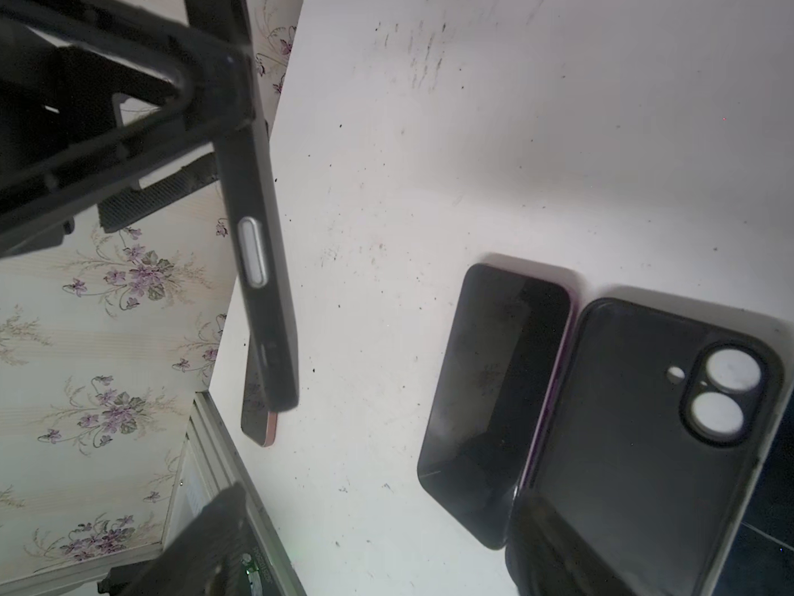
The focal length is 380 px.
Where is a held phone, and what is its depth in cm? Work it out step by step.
Pixel: (262, 260)
Opposite edges: (239, 132), (282, 411)
Span in pixels = √((282 - 239)² + (411 - 132)²) = 282 px
Actual span ≈ 7.7 cm
Distance from the camera = focal length × actual span / span in pixels = 380 × 7.7 / 282 = 10.4 cm
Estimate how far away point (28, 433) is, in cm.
52.4
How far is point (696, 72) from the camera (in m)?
0.18
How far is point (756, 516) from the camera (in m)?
0.14
